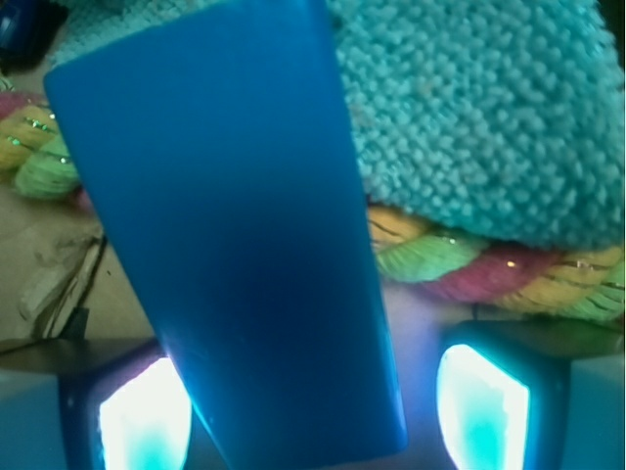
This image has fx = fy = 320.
Q1. Checking: how far is point [455, 253] from my camera right now? Roughly is fine. Tell me briefly.
A1. I'd estimate 6 centimeters.

